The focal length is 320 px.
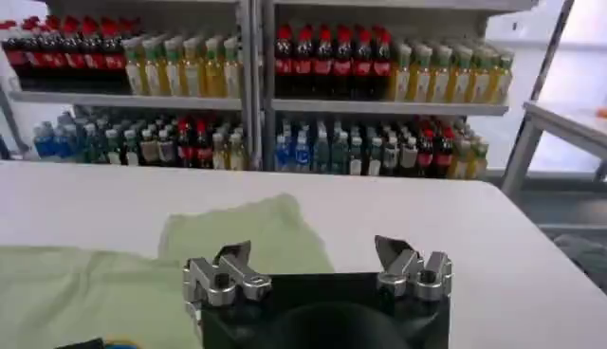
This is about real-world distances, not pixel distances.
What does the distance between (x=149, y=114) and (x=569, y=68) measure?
2205 mm

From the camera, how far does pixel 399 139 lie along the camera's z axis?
49.93 inches

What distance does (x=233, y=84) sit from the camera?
1.153m

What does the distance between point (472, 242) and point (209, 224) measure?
1.065 feet

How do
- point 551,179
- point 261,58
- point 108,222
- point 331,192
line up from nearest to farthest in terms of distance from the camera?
point 108,222, point 331,192, point 261,58, point 551,179

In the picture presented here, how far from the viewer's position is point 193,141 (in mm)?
1259

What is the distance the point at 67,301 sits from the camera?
28.5 cm

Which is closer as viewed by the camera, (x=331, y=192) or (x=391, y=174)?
(x=331, y=192)

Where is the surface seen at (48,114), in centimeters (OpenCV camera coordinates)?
(-155.0, -39.9, 186.3)

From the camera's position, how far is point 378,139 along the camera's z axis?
123.6cm

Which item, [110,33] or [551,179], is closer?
[110,33]

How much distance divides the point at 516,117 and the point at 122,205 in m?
1.933

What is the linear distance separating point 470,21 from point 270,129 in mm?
986

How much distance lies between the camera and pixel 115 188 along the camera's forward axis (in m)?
0.462

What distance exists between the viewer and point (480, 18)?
4.391 ft

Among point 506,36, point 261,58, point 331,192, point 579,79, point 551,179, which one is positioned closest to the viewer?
point 331,192

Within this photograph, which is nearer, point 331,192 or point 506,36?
point 331,192

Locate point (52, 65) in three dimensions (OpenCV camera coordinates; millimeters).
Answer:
(-929, -419, 1134)

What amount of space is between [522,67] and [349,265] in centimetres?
176.6

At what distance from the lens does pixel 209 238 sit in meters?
0.367

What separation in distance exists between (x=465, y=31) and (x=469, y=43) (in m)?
0.187

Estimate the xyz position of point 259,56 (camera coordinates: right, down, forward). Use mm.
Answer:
(-158, -409, 1033)

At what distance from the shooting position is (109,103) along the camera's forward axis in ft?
3.833
